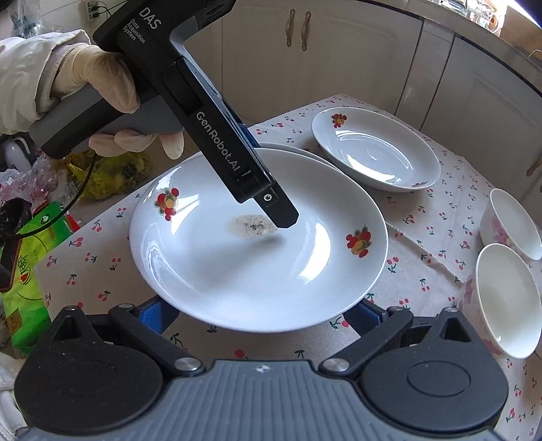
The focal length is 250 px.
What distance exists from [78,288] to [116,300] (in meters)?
0.044

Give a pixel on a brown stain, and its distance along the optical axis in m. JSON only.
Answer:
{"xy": [254, 226], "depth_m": 0.174}

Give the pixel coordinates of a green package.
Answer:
[30,254]

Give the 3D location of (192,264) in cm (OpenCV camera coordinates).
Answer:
(-4.2, 1.9, 14.6)

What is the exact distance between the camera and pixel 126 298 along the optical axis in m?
0.176

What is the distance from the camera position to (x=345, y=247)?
0.530ft

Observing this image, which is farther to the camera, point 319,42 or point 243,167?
point 319,42

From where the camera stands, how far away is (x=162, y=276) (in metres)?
0.120

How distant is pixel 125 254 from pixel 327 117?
0.985 feet

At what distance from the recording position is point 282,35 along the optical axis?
2.122 feet

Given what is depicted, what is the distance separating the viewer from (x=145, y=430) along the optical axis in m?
0.033

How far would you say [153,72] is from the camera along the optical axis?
0.338 feet

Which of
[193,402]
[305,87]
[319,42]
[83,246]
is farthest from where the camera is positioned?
[305,87]

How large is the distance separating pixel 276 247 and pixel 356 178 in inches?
5.72

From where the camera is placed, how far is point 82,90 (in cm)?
12.1

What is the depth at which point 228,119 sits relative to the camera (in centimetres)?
11.8

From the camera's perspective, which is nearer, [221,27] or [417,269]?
[417,269]

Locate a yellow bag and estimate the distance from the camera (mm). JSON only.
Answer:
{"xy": [112, 173], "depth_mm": 911}

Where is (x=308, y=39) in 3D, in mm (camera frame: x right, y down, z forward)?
(140, -600, 605)

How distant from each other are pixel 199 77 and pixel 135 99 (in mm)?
50
